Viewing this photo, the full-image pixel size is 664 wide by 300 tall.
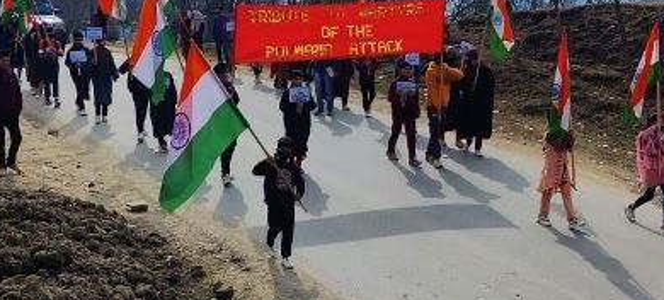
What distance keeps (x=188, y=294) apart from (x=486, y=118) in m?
7.63

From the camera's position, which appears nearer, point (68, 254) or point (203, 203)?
point (68, 254)

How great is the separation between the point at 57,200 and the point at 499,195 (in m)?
5.55

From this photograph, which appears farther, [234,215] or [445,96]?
[445,96]

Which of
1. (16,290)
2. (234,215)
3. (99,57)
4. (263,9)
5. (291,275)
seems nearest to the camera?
(16,290)

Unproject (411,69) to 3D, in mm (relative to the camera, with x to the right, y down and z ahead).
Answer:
(1142, -1166, 14483)

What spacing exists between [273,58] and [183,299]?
5.95 m

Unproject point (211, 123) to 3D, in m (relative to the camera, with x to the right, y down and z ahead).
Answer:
(-1.09, -0.24, 9.34)

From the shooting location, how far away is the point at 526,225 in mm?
11706

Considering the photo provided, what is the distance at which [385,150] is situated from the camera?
15.8 metres

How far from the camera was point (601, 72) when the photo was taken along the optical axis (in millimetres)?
23207

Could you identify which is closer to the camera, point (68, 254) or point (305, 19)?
point (68, 254)

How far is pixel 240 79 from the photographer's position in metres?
24.8

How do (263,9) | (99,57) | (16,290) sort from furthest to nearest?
1. (99,57)
2. (263,9)
3. (16,290)

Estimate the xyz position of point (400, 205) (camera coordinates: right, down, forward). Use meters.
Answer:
(0.86, 0.68, 12.49)

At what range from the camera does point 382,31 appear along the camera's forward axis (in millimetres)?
15138

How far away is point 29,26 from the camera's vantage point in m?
21.7

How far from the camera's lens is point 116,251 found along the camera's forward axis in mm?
9884

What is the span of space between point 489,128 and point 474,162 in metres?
0.82

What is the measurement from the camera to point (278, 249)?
417 inches

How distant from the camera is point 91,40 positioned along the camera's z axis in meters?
19.6

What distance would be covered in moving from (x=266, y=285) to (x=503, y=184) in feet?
17.3

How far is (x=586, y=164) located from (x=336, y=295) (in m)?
8.74
